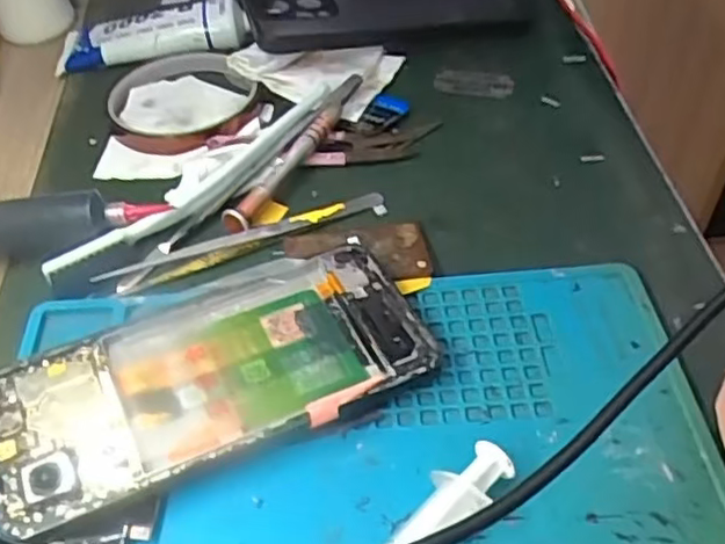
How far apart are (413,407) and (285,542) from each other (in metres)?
0.066

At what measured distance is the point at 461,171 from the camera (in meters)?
0.360

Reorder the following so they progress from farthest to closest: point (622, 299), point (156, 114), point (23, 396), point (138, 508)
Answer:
point (156, 114)
point (622, 299)
point (23, 396)
point (138, 508)

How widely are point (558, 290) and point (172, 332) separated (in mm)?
154

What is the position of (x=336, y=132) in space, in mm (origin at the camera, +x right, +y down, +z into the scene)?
(-13, -70, 375)

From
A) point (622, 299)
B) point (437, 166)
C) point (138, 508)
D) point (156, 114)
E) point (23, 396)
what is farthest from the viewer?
point (156, 114)

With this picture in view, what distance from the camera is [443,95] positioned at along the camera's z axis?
40.3cm

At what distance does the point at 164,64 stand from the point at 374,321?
0.238 metres

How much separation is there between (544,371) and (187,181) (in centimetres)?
18.7

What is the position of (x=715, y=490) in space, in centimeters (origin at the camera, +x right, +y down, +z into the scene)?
(11.1, 6.9, 24.0)

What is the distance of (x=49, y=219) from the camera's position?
0.312m

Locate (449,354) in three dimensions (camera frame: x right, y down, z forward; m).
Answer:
(0.033, 0.031, 0.281)

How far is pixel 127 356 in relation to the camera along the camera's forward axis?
0.898 ft

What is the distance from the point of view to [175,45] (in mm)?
437

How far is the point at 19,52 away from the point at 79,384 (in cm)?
29.8

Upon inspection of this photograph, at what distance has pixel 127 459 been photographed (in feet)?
0.786

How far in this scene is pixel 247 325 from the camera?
0.284m

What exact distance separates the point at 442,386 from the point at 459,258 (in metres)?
0.065

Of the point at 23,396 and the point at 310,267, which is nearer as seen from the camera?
the point at 23,396

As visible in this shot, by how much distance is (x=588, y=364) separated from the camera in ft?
0.900

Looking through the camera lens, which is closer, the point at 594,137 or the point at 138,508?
the point at 138,508

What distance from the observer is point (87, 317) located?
0.298m

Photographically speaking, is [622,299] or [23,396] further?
[622,299]
